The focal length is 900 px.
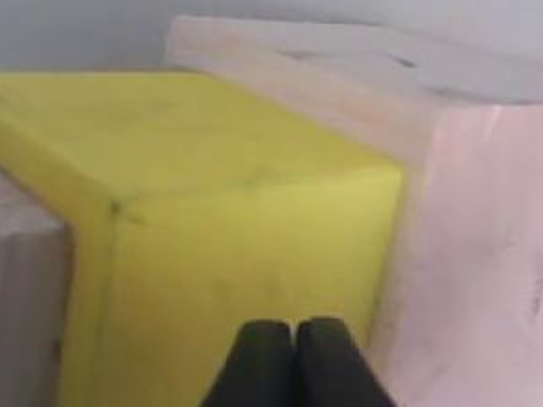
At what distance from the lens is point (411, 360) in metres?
0.173

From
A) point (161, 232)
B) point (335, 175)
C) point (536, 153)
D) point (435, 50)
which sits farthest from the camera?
point (435, 50)

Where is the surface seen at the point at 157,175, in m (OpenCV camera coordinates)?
(-0.016, -0.004, 0.131)

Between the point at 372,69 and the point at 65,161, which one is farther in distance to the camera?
the point at 372,69

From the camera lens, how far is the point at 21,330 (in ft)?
0.414

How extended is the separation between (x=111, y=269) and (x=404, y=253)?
6.1cm

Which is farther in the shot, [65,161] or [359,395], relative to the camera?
[65,161]

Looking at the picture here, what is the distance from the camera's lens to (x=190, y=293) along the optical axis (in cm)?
13.5

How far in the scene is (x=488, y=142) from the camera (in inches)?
6.56

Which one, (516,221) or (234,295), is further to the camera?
(516,221)

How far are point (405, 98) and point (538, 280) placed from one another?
0.060 metres

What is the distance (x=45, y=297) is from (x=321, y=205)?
4.7cm

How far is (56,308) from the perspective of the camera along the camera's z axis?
0.422ft

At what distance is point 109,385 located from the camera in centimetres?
13.0

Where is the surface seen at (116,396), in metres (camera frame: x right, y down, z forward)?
(-0.022, 0.027, 0.132)

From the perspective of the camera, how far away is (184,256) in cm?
13.2

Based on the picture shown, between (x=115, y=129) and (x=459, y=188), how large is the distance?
0.207ft

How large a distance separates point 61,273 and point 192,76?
7.8 centimetres

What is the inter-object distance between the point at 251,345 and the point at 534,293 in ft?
0.353

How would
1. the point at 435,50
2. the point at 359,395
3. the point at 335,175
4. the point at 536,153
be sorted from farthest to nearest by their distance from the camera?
1. the point at 435,50
2. the point at 536,153
3. the point at 335,175
4. the point at 359,395

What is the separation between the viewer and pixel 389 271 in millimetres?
166

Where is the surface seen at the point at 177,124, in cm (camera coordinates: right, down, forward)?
(-1.6, -1.4, 15.8)

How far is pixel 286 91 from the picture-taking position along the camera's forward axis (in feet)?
0.605
